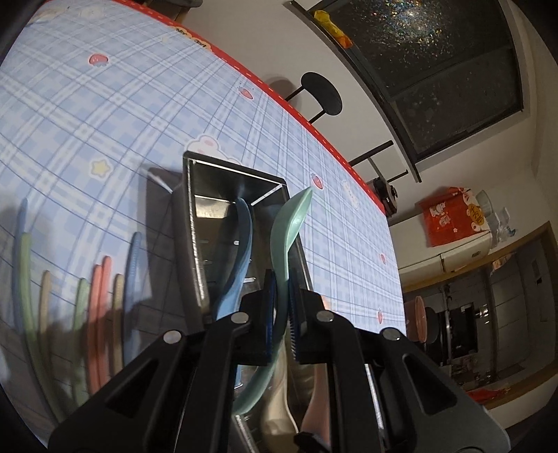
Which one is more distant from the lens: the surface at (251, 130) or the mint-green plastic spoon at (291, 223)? Comparing how far the surface at (251, 130) and the mint-green plastic spoon at (291, 223) are from the camera, the farther is the surface at (251, 130).
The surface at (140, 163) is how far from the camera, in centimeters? Relative to the camera, the surface at (140, 163) sits at a depth of 13.3 centimeters.
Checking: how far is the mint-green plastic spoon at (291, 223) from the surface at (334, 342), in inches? In the real scene, the mint-green plastic spoon at (291, 223) and the surface at (334, 342) are separated by 2.9 inches, point to point.
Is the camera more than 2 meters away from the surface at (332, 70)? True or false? false
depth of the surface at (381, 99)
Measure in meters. In camera coordinates, the surface at (381, 99) has a depth of 1.000 meters.
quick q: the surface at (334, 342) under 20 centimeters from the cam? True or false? true
